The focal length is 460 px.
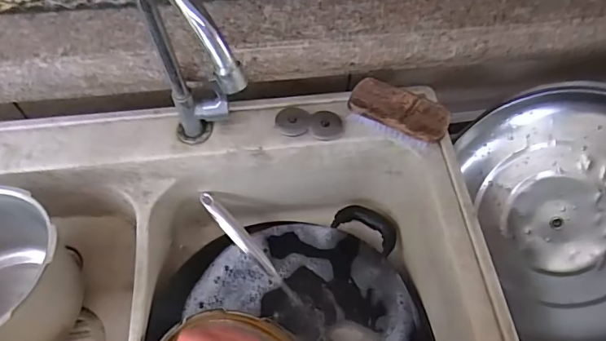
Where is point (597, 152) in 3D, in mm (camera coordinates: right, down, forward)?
(377, -23, 584)

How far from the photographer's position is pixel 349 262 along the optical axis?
671 mm

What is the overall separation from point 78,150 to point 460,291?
50.9 cm

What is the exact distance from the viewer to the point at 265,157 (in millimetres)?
620

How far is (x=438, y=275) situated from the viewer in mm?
580

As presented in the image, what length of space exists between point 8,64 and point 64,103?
0.604 feet

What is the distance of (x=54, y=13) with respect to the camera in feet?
1.843

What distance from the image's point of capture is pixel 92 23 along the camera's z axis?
1.832ft

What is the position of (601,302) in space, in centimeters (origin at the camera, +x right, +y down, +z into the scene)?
(35.3, 15.6, 54.0)

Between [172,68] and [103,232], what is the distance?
31.1 centimetres

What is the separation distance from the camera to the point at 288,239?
689 mm

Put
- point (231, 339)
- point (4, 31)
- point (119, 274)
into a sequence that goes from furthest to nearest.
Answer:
point (119, 274) → point (4, 31) → point (231, 339)

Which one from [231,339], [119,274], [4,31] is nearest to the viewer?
[231,339]

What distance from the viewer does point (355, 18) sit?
0.562 meters

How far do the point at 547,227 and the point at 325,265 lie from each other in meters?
0.307

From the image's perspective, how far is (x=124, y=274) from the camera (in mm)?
647

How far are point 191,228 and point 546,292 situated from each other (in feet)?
1.703

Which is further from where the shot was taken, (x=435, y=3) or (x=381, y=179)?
(x=381, y=179)

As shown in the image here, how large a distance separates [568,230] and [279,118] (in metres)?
0.406

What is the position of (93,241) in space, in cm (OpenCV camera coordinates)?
(-30.8, 10.5, 67.1)

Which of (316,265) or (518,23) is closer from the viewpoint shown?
(518,23)

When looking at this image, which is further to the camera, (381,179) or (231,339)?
(381,179)

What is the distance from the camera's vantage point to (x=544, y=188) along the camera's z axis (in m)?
0.625
